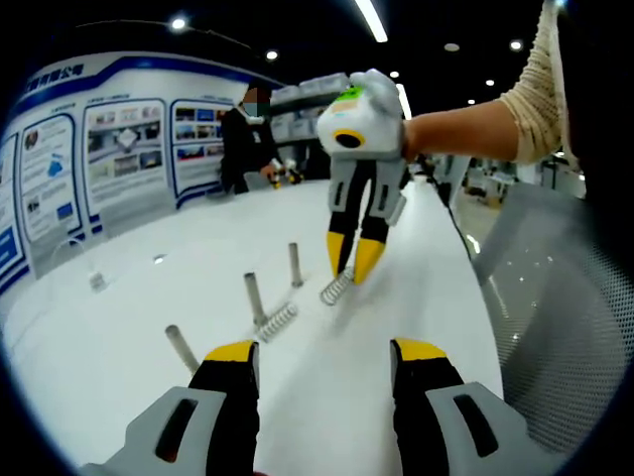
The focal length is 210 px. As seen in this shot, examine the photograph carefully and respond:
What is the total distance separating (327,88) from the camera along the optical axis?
2028mm

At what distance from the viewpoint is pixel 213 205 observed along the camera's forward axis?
0.987 metres

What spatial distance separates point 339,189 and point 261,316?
0.513 ft

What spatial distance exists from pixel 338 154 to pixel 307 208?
516mm

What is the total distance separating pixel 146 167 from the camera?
1482mm

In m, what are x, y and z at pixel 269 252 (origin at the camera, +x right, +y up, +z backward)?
(-0.087, -0.027, -0.388)

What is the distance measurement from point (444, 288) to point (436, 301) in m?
0.032

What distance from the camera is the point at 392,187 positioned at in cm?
19.1

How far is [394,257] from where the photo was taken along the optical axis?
33.8cm

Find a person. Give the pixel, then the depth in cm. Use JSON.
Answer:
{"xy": [245, 146], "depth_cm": 132.4}

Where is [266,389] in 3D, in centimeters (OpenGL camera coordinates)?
(-4.0, -11.9, -13.4)

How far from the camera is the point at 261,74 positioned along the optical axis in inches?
97.61

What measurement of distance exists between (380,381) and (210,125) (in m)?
2.718

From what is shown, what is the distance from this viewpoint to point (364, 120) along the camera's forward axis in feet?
0.497

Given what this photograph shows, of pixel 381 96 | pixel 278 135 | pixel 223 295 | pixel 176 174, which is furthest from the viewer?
pixel 278 135

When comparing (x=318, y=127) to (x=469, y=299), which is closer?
(x=318, y=127)

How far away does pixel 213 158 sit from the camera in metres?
2.195

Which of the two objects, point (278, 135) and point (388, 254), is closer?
point (388, 254)
